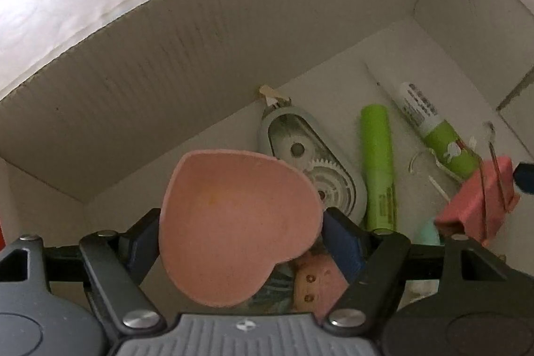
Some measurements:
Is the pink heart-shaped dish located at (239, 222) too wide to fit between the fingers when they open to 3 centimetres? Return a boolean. true
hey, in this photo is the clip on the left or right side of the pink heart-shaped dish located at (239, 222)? right
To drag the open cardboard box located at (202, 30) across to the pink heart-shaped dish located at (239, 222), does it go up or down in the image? down
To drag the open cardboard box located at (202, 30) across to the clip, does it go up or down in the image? down
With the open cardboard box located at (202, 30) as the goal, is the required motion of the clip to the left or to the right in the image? left
